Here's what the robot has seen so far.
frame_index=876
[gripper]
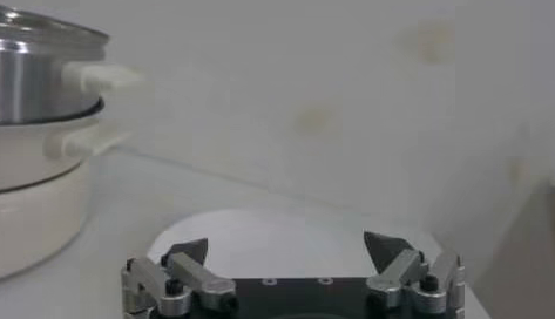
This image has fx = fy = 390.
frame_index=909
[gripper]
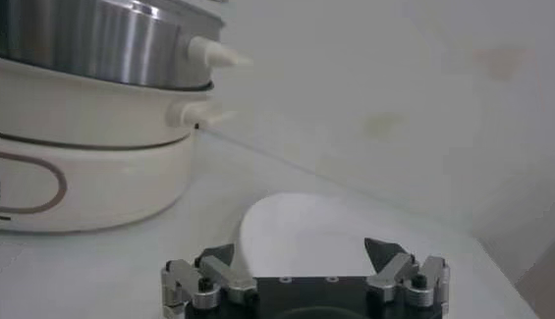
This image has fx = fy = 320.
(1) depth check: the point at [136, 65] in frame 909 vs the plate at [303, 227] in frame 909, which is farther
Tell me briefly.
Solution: I'd go with the plate at [303, 227] in frame 909.
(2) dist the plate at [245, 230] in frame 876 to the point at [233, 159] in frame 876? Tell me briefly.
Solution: Roughly 8.7 inches.
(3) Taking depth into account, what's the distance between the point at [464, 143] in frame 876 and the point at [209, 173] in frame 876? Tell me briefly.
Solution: Roughly 17.8 inches.
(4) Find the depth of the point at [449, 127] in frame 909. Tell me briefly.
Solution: 23.6 inches or so.
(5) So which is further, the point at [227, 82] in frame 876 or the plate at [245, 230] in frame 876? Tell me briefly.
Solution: The point at [227, 82] in frame 876 is the more distant one.
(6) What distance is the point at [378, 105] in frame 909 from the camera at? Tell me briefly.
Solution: Around 24.4 inches.
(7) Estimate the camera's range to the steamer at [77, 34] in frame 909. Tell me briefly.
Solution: Depth: 9.3 inches.
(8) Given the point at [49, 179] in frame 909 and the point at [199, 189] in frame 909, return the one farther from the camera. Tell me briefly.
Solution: I'd go with the point at [199, 189] in frame 909.
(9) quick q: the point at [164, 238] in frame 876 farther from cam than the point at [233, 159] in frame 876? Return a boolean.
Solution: False
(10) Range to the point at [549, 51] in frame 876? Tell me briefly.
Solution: Approximately 24.5 inches.
